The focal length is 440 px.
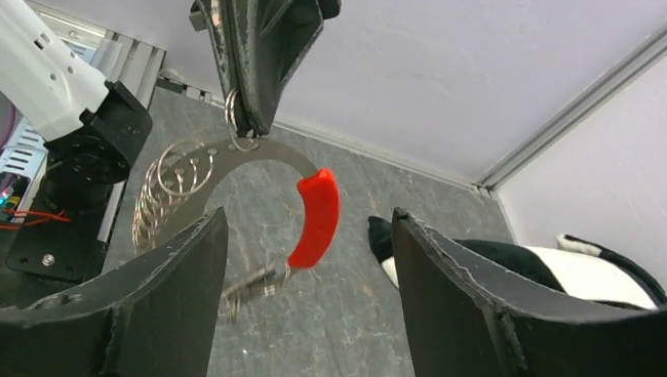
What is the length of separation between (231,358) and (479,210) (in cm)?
58.7

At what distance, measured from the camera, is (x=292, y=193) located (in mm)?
653

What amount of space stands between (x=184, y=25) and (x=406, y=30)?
1.142ft

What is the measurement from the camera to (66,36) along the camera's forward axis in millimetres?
605

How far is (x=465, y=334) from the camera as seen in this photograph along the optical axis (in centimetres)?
8.1

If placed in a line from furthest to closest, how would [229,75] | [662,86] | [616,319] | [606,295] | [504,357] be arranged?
[662,86]
[606,295]
[229,75]
[504,357]
[616,319]

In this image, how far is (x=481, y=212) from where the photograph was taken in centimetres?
88.6

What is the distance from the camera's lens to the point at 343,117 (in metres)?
0.829

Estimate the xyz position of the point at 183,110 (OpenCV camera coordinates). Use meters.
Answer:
(-0.223, -0.116, 0.643)

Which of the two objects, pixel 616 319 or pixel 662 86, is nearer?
pixel 616 319

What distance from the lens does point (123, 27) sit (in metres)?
0.653

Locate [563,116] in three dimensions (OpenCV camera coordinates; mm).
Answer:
(439, -139, 857)

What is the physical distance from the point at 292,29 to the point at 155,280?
14.7 centimetres

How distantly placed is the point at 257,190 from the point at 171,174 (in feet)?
1.508

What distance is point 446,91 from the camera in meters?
0.802

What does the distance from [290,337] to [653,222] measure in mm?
587

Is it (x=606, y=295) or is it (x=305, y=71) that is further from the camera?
(x=305, y=71)

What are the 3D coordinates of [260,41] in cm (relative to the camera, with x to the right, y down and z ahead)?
(-2.8, -5.6, 16.6)

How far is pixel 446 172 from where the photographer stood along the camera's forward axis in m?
0.974

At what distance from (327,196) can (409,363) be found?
46.0 centimetres

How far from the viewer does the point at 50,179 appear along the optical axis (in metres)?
0.400

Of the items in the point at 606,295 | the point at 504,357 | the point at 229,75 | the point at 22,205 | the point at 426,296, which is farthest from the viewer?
the point at 606,295

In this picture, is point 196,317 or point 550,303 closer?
point 550,303
